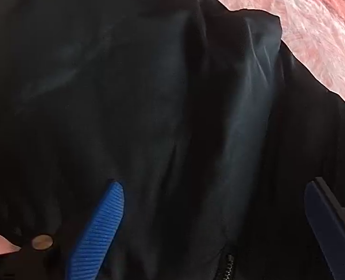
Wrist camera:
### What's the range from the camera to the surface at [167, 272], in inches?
Somewhere near 5.6 inches.

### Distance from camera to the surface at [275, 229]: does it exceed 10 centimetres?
yes

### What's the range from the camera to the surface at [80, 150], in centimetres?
Around 14.4 centimetres.

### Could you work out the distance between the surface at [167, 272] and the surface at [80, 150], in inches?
Estimated: 3.0 inches.

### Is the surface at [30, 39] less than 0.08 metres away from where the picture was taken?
no

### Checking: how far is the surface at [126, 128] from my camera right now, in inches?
6.2 inches or so.

